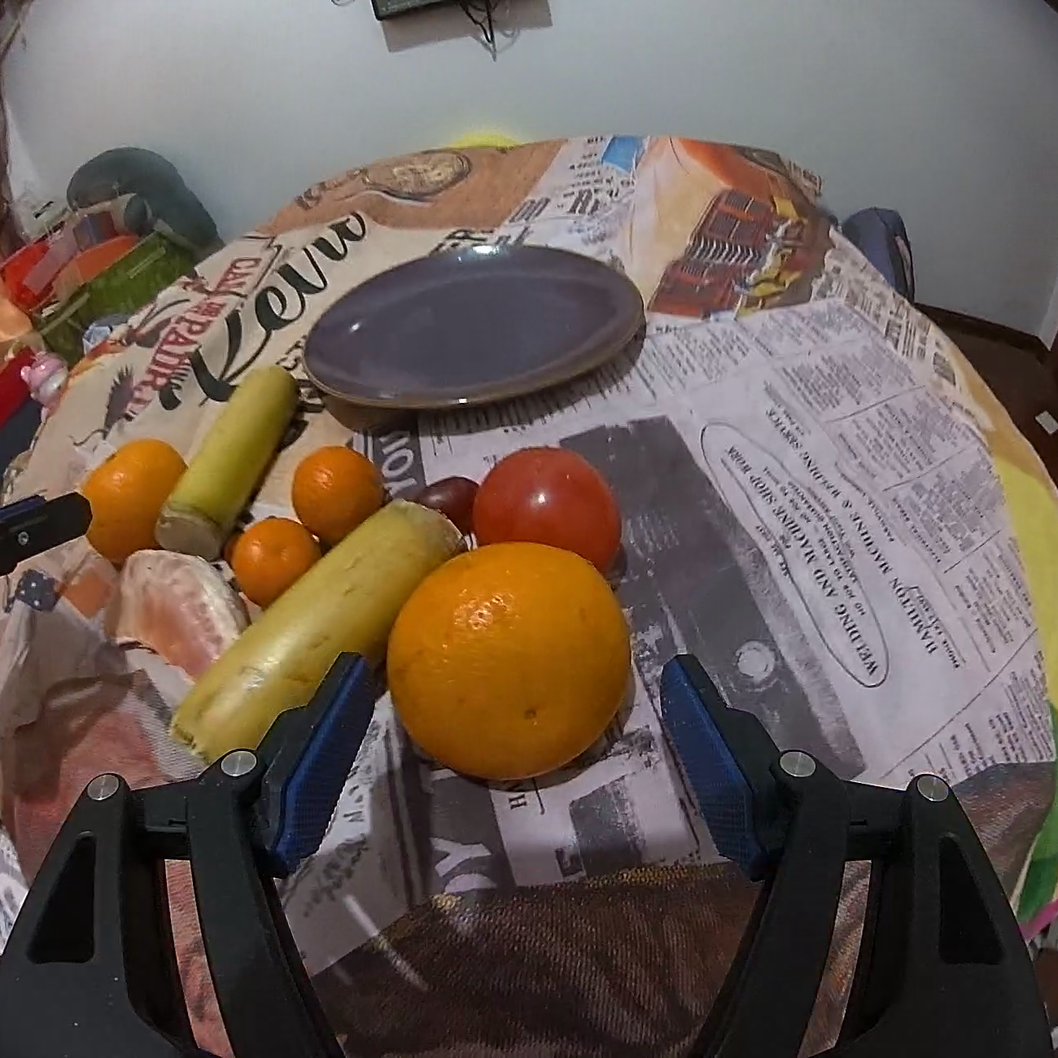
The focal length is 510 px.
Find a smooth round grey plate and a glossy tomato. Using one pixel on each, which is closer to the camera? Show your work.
Smooth round grey plate: pixel (477, 334), depth: about 27.2 cm
Glossy tomato: pixel (546, 509), depth: about 14.8 cm
Depths: 14.8 < 27.2
Answer: glossy tomato
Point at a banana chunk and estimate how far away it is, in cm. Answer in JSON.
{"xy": [318, 627], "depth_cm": 13.0}
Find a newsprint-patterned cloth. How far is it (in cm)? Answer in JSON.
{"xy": [815, 489], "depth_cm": 17.7}
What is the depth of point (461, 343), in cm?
26.8
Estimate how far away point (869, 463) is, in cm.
18.1
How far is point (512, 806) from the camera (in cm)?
12.6
